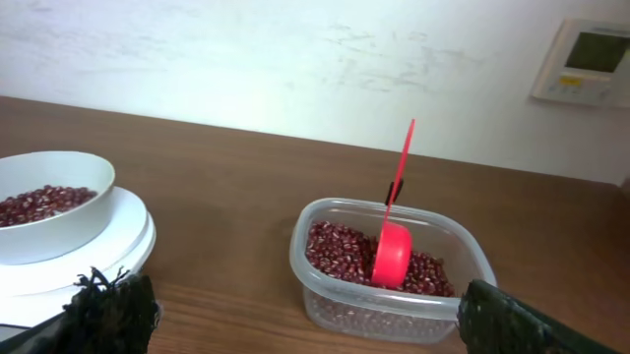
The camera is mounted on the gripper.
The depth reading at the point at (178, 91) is 0.608 m.
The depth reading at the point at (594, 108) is 0.553 m.
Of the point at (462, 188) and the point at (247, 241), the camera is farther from the point at (462, 188).
